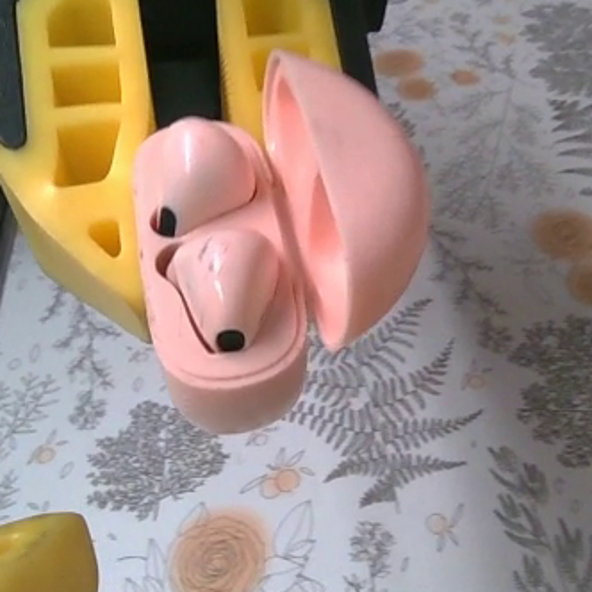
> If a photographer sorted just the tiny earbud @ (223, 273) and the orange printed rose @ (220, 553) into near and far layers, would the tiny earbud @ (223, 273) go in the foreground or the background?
the foreground
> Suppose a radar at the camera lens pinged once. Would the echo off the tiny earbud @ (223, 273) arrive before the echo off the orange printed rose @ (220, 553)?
yes
